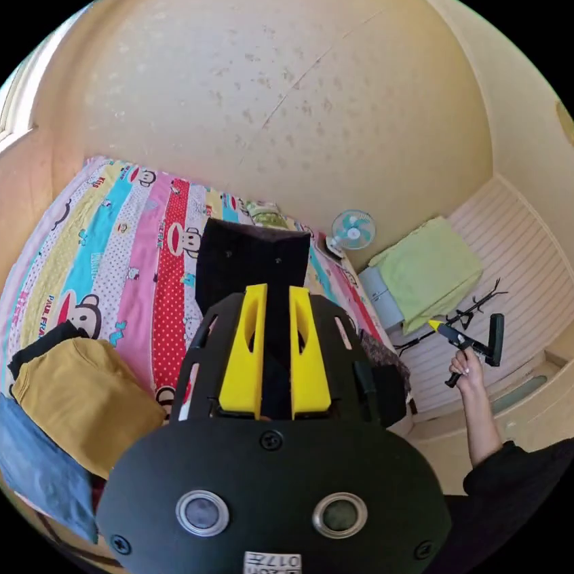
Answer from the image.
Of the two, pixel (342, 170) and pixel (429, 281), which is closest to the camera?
pixel (342, 170)
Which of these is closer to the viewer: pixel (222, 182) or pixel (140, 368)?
pixel (140, 368)
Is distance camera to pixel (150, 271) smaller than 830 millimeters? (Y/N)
Y
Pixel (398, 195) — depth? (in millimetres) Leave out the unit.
1488
